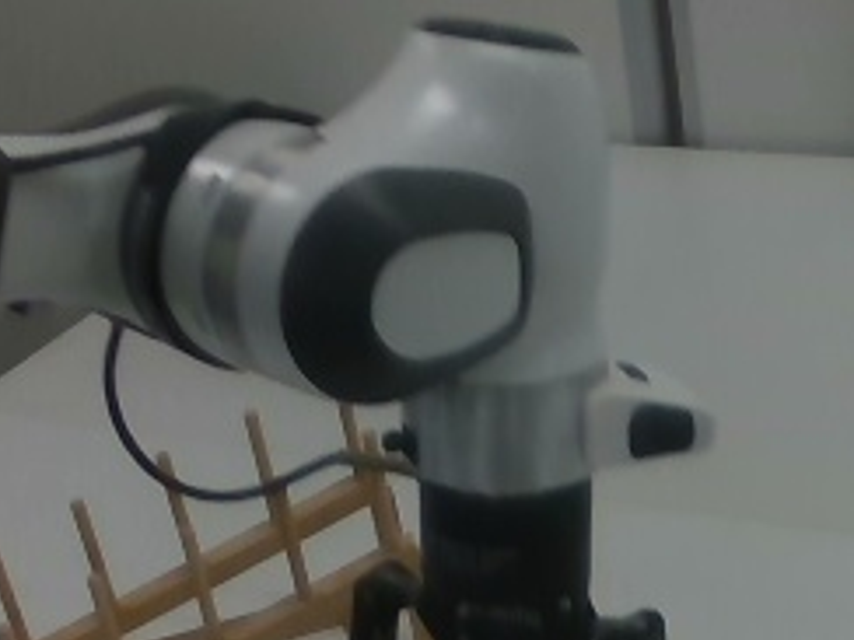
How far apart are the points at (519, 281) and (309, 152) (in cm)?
9.1
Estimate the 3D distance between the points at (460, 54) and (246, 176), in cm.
9.4
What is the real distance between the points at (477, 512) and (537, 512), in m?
0.025
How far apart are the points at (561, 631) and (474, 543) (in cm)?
6.0
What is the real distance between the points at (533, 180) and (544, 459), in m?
0.116
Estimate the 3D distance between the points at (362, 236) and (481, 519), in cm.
16.2
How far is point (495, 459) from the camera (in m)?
0.861
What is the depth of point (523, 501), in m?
0.888
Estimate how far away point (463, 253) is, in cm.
77.8
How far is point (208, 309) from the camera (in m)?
0.790
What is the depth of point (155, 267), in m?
0.804
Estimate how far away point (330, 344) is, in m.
0.765
